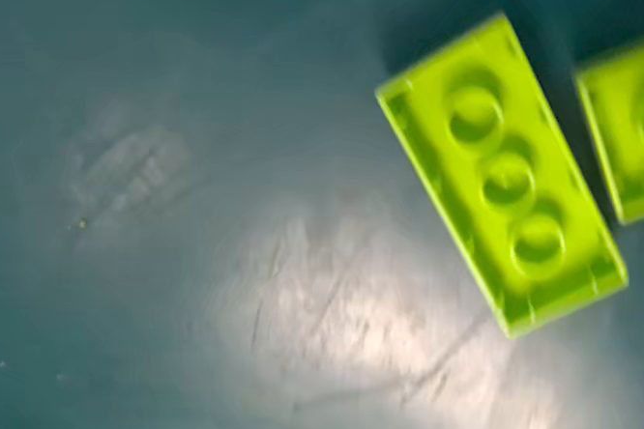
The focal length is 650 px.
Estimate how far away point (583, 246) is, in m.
0.154
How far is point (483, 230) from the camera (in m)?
0.153
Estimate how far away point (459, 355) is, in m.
0.176
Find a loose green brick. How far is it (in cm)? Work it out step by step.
Position in the image: (501, 175)
Edge pixels: (438, 48), (569, 311)
Span in the image = sqrt((569 - 438)^2 + (311 - 48)^2) = 294 px
Actual span ≈ 6.6 cm
Distance from the camera = focal length * actual span / span in the image = 650 * 6.6 / 294 = 14.6 cm
